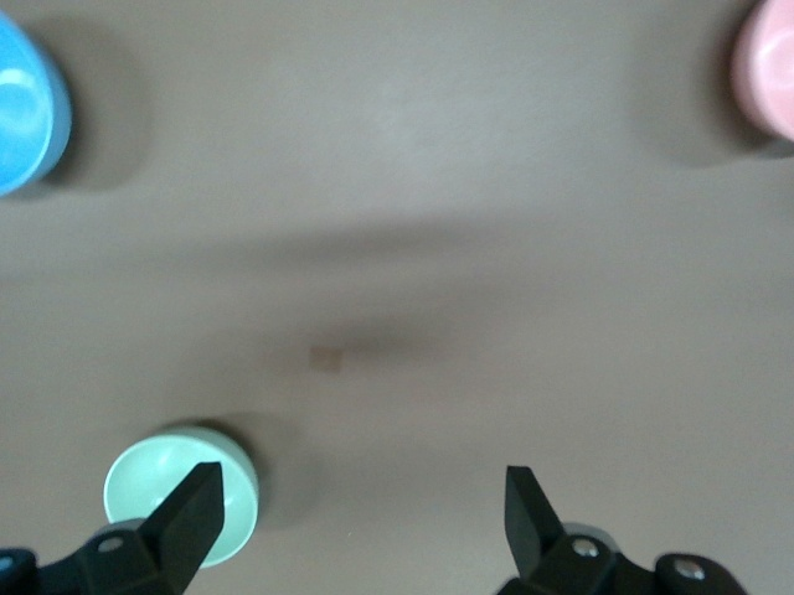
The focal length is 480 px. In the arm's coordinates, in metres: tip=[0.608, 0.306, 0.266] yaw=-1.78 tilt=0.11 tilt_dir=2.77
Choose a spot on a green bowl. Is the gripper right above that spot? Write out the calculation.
Green bowl: pixel (149, 475)
Spot straight below the gripper: (389, 299)
Offset right in the image ≈ -0.229 m
Offset up in the image ≈ -0.163 m
Image right, in the arm's axes = (cos(yaw), sin(yaw)) = (cos(-1.78), sin(-1.78)) = (-0.208, -0.978)
Image up, in the arm's axes = (-sin(yaw), cos(yaw)) = (0.978, -0.208)
Move = offset right × image right + offset up × image up = -0.229 × (-0.208, -0.978) + (-0.163) × (0.978, -0.208) = (-0.112, 0.258) m
Target = tip + move = (0.608, 0.306) + (-0.112, 0.258) = (0.496, 0.564) m
Distance to move = √((-0.112)² + 0.258²) = 0.281 m
Lined up (within 0.02 m)? 0.281 ≥ 0.02, so no
